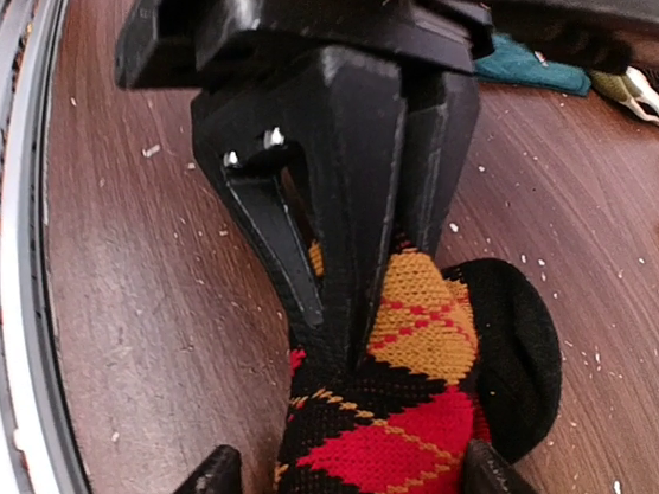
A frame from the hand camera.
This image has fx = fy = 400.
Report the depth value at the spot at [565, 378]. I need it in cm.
14.0 centimeters
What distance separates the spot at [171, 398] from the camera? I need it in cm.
11.9 centimeters
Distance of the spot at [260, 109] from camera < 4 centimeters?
no
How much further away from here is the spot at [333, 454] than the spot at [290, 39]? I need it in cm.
2.1 centimeters
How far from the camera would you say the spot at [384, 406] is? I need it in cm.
8.9 centimeters
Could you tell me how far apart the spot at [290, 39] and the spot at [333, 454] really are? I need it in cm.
8.6 centimeters
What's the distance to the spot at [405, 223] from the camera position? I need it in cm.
10.1 centimeters
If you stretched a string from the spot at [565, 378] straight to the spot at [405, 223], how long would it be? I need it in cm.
10.6 centimeters
